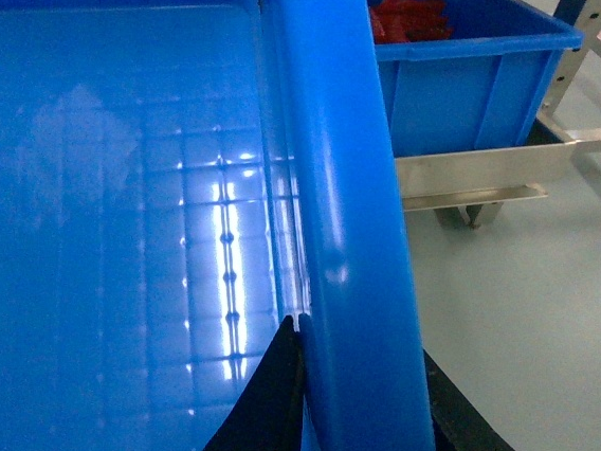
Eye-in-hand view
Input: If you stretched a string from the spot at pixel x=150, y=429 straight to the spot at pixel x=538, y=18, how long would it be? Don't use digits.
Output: seventy-one centimetres
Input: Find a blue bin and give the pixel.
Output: x=467, y=89
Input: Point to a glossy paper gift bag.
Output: no glossy paper gift bag in view
